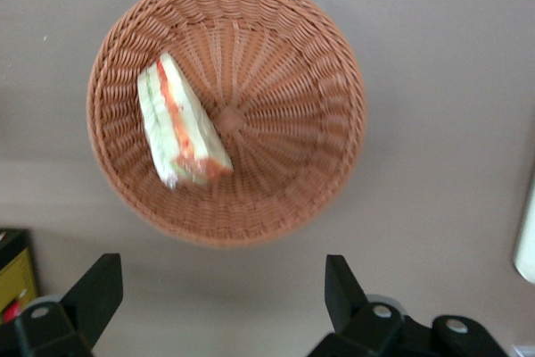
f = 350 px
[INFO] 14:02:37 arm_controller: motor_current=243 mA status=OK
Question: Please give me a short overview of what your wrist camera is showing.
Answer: You are looking down at a plain grey surface with a brown basket on it, and a wrapped sandwich lies inside the basket. Your black gripper fingers show along the bottom edge. Parts of a yellow and black item on the left and a pale item on the right are also in view.

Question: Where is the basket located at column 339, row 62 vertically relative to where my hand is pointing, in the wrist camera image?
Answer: up 10.6 centimeters

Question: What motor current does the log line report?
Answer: The log line reports a motor current of 243 mA.

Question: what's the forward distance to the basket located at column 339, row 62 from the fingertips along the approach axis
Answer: 20.8 centimeters

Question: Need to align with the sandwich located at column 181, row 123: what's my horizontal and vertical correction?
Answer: left 5.1 centimeters / up 4.9 centimeters

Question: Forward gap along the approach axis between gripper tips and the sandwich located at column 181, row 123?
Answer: 16.2 centimeters

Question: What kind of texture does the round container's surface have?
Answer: It has a woven, wicker-like texture with strands spreading out from the center.

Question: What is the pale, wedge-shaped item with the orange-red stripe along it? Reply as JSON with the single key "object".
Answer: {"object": "sandwich"}

